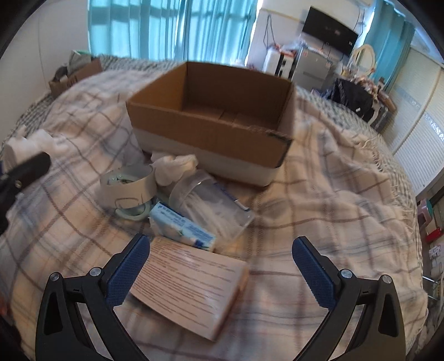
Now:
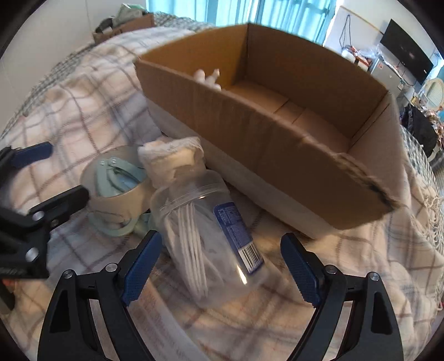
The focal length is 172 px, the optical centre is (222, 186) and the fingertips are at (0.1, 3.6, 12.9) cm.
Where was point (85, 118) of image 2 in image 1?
[82, 152]
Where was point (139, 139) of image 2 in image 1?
[128, 161]
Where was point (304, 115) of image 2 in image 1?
[237, 117]
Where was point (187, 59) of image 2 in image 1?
[153, 97]
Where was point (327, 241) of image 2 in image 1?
[276, 188]
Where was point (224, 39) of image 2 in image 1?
[173, 78]
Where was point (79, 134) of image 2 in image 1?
[82, 164]
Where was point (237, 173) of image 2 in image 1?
[207, 158]
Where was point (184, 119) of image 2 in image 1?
[164, 135]
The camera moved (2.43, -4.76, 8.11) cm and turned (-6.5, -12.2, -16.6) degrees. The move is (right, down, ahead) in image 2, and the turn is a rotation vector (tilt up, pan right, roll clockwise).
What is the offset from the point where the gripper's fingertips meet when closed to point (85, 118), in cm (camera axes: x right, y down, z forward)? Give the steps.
In image 1: (82, 152)
Lens distortion: too large to triangulate
Depth ≈ 15.5 cm
Right of the camera ≈ -17.6 cm
Down from the camera ≈ -8.7 cm
Offset = (right, down, depth) - fingertips = (-17.6, -8.7, 15.5) - (0.1, 3.6, 12.9) = (-17.7, -12.3, 2.6) cm
Between the fingers? no
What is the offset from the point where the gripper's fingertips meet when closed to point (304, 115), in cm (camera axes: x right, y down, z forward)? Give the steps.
In image 1: (237, 117)
Lens distortion: too large to triangulate
Depth ≈ 21.3 cm
Right of the camera ≈ 11.9 cm
Down from the camera ≈ -10.3 cm
Offset = (right, down, depth) - fingertips = (11.9, -10.3, 21.3) - (0.1, 3.6, 12.9) = (11.8, -13.9, 8.4) cm
Between the fingers? no
